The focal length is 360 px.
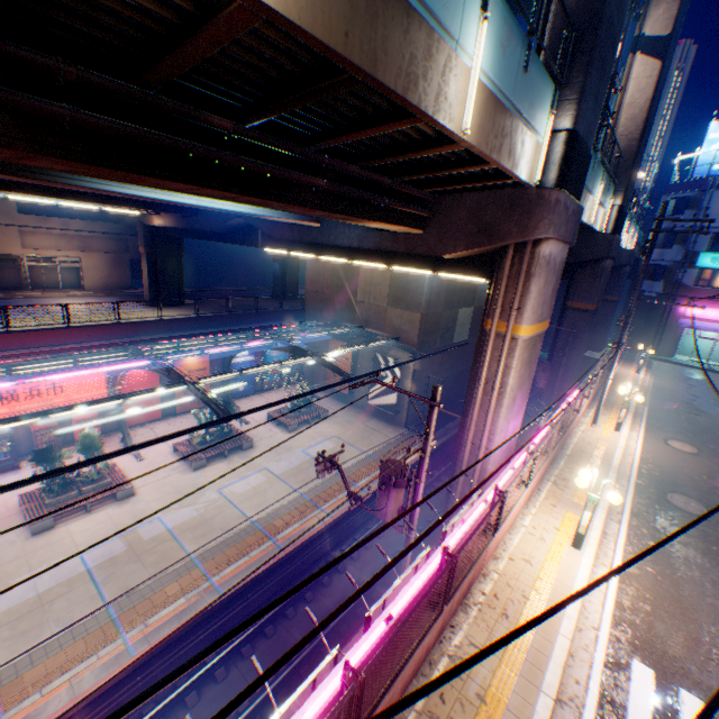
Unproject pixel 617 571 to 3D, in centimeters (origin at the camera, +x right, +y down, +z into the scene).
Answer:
(172, 142, 240)

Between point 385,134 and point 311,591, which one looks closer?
point 385,134

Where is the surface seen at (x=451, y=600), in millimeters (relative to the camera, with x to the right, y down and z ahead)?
(1761, 4635, 6914)

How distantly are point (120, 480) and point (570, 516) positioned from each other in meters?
20.0

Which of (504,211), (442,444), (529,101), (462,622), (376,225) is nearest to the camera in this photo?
(462,622)

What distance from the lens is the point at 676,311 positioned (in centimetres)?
3356

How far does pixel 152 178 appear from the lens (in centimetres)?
631

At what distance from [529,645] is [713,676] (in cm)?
364

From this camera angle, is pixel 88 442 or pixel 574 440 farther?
pixel 88 442

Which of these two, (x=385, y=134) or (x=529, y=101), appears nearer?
(x=385, y=134)

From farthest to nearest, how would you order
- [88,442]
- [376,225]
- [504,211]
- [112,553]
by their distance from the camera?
1. [88,442]
2. [112,553]
3. [376,225]
4. [504,211]

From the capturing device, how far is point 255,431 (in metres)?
25.3

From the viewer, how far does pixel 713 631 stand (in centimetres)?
793

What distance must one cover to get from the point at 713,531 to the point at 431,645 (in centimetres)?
1061

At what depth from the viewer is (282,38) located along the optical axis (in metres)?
4.81

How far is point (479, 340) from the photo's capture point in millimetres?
14008

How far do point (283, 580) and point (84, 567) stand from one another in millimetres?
7800

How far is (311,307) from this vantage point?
32.6 meters

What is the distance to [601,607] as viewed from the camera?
324 inches

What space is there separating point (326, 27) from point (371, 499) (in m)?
20.3

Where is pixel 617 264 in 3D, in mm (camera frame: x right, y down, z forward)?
(22759, -8380, 31734)

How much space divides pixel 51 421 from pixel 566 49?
27.8 m

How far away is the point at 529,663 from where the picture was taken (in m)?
6.71
